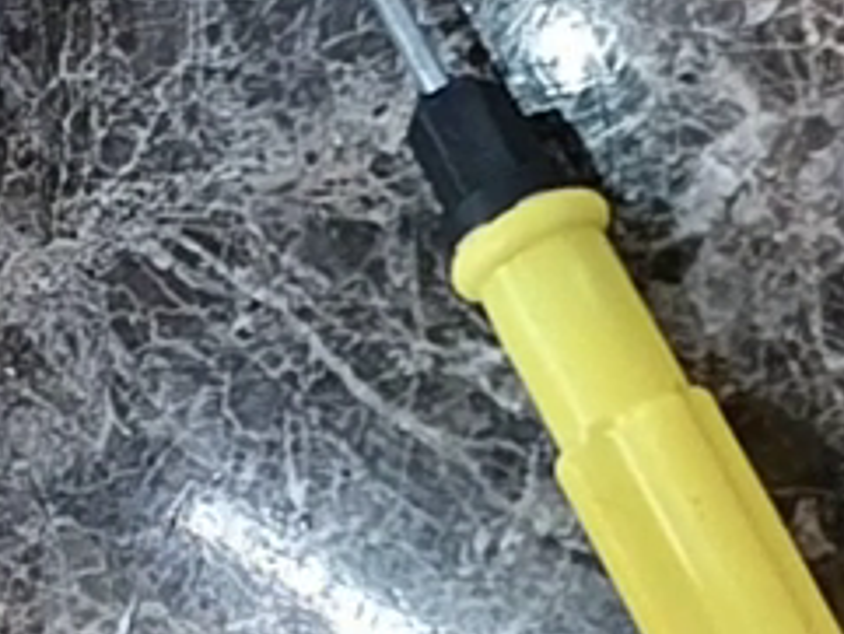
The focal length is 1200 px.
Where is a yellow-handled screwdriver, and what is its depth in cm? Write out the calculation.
Pixel: (667, 513)
Edges: (526, 388), (653, 321)
Apparent size = sqrt((653 - 526)**2 + (388 - 321)**2) = 144 px
Real size ~ 1.5 cm
Depth = focal length * real size / apparent size = 1200 * 1.5 / 144 = 12.5 cm
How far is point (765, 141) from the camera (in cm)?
13.3
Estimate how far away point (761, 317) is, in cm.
13.3
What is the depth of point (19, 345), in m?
0.19
